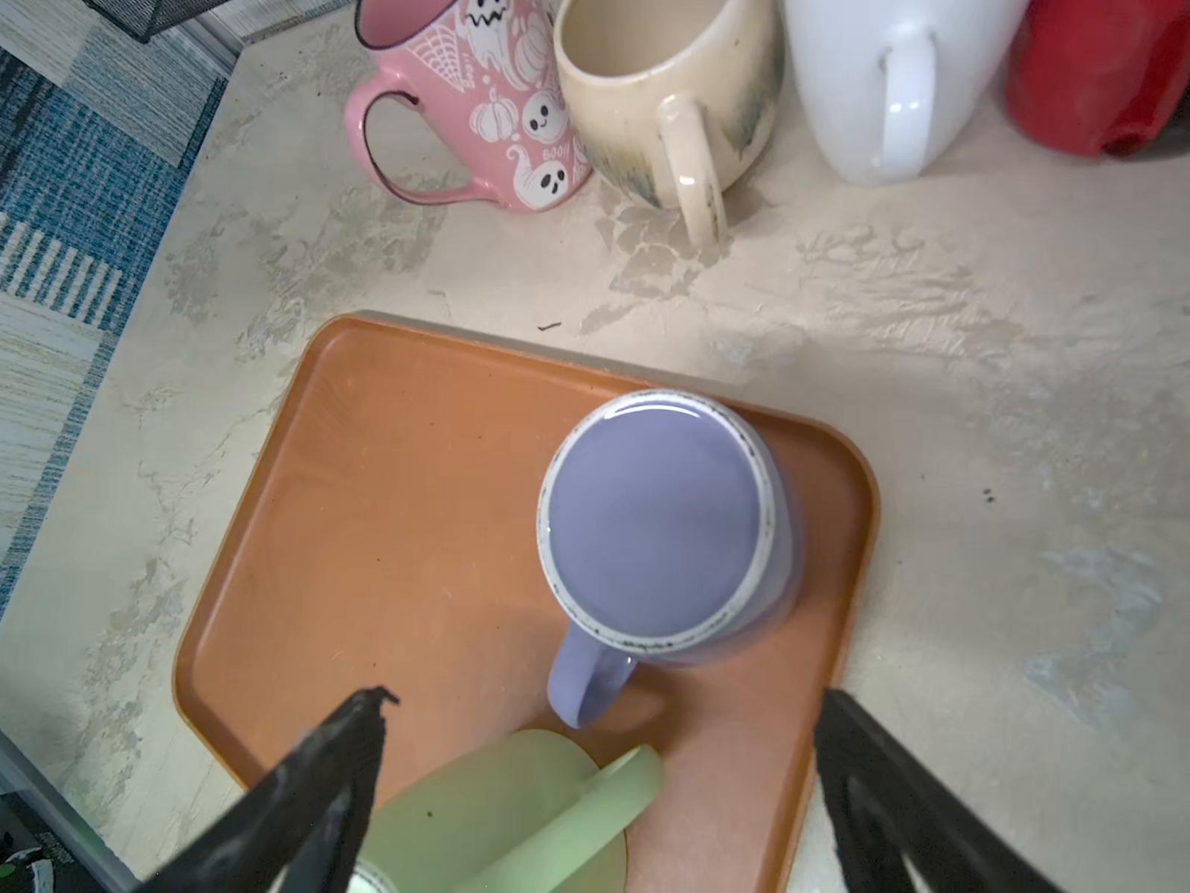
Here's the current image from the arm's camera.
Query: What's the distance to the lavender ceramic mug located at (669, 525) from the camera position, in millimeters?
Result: Around 147 mm
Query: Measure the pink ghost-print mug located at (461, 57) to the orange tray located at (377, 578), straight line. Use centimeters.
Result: Around 26 cm
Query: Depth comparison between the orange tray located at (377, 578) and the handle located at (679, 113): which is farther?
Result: The orange tray
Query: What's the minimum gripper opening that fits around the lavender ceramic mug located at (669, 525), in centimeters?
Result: Around 7 cm
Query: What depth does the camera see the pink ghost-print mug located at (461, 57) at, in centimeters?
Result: Around 23 cm
